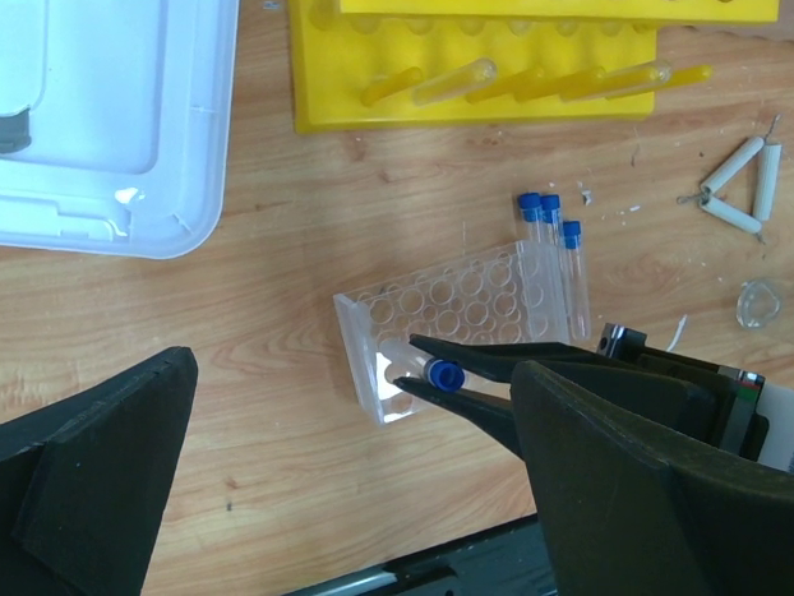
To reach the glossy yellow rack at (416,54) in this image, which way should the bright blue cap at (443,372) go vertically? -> up
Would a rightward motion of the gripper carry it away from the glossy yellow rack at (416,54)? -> No.
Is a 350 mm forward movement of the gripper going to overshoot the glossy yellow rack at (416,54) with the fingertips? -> Yes.
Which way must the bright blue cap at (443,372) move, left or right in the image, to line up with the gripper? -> left
